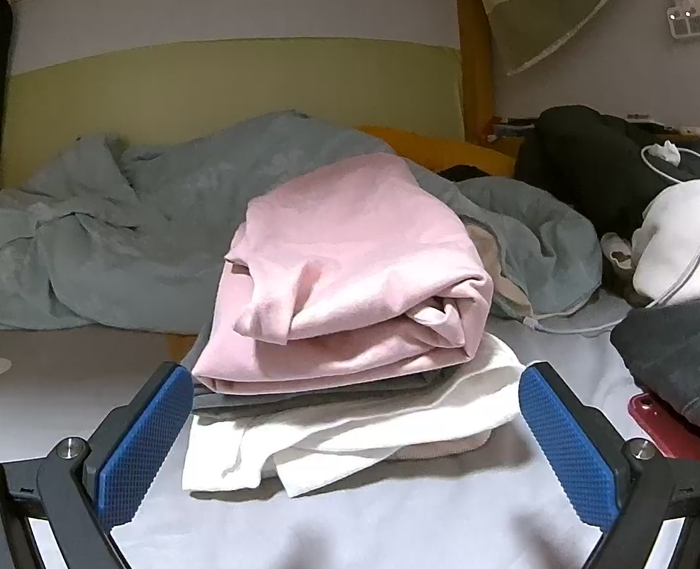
Prompt: Which is at less depth: point (279, 293) or the crumpled grey-blue duvet at pixel (72, 255)?
Response: point (279, 293)

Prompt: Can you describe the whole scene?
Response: A pile of folded cloth, with a pink piece on top and a white one at the bottom, sits on a pale sheet between two blue gripper pads. A crumpled grey-blue cover lies behind it. Dark and white soft items, a pale cable and a red object are on the right.

Prompt: What distance separates the pink garment at pixel (352, 280) from the camera? (in inches) Round it.
Response: 7

Prompt: what is distance of the bed sheet at pixel (358, 554) to the camera
(in inches) Round it.
Response: 6

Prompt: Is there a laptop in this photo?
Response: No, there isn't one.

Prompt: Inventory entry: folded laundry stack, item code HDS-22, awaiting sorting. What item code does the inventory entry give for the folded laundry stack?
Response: The item code is HDS-22.

Prompt: Can you tell how far the black garment at pixel (581, 153) is from the camera? (in inches) Round it.
Response: 19

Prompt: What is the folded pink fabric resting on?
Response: The folded pink fabric is on top of other folded fabric, with a white piece at the bottom of the pile.

